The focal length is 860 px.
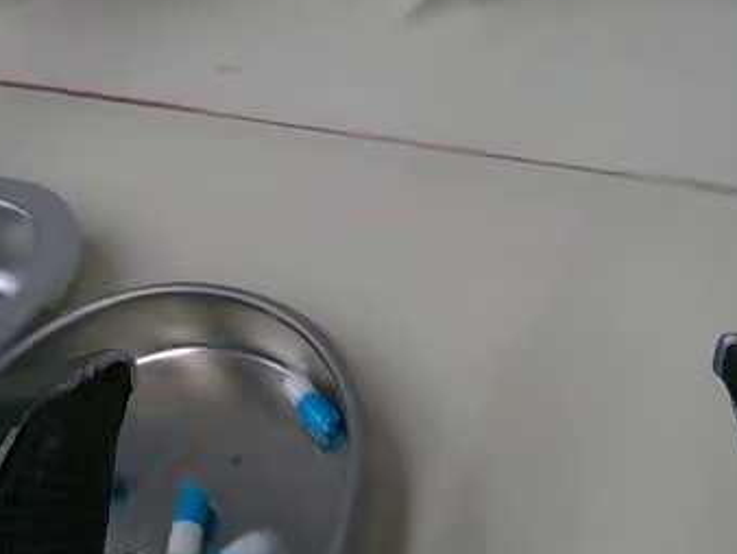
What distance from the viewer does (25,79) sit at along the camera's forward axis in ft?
1.23

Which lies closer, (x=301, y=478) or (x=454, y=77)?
(x=301, y=478)

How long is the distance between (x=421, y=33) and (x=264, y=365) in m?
0.18

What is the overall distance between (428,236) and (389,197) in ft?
0.08

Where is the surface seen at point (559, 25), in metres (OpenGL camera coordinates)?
(0.072, 0.095, -0.328)

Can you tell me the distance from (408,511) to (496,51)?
0.651 ft

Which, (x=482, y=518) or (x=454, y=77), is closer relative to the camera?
(x=482, y=518)

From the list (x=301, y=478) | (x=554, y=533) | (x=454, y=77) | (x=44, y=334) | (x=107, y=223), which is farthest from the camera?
(x=454, y=77)

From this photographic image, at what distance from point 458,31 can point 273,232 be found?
0.13 m

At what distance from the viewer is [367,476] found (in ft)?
0.58

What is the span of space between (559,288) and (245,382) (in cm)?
8.6

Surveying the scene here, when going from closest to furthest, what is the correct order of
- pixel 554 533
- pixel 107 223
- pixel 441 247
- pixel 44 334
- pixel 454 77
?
pixel 554 533 → pixel 44 334 → pixel 441 247 → pixel 107 223 → pixel 454 77

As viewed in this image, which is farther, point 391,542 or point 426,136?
point 426,136

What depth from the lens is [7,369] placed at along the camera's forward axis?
21.8 cm

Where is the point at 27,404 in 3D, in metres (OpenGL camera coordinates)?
(-0.030, -0.011, -0.073)

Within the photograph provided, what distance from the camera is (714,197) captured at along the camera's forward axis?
0.24 meters

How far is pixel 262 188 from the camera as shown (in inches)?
11.21

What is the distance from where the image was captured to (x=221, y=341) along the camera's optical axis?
223 mm

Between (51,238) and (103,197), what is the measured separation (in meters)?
0.05

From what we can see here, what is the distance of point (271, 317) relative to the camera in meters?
0.22

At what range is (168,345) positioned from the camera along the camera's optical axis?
228 millimetres

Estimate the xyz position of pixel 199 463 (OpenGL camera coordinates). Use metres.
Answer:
(-0.042, -0.046, -0.207)

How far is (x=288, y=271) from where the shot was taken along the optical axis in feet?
0.82
